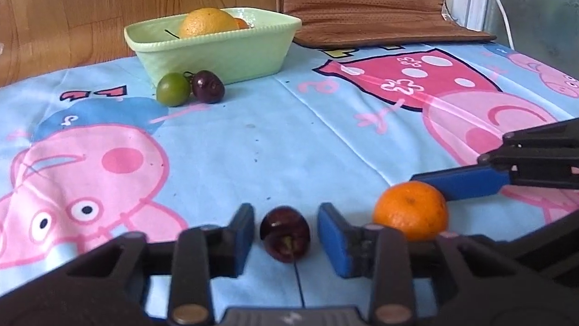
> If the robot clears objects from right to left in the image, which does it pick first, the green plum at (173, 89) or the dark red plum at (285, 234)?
the dark red plum
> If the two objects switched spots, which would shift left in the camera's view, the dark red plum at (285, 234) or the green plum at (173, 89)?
the dark red plum
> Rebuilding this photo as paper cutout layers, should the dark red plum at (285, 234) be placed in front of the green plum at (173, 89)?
yes
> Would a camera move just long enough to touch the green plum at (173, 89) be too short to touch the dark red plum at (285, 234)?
no
